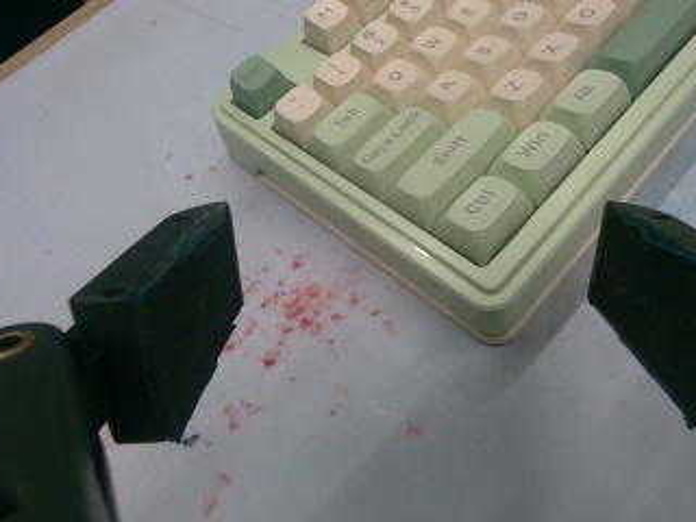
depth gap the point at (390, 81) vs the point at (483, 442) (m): 0.04
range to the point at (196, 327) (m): 0.09
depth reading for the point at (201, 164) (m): 0.22
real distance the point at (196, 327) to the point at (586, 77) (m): 0.13
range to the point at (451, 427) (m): 0.12
